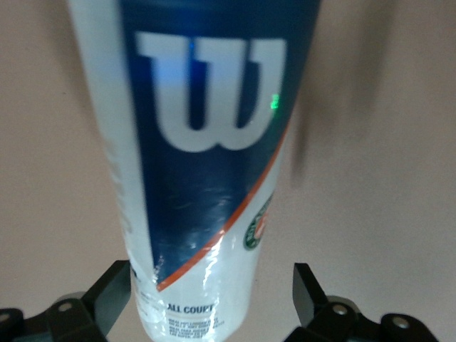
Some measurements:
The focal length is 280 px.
- Should the gripper go up or down in the onboard camera view so it's aimed squarely at the can seen at (x=207, y=179)?
- Up
- What's the z-distance of the can seen at (x=207, y=179) from the camera?
- 9.7cm
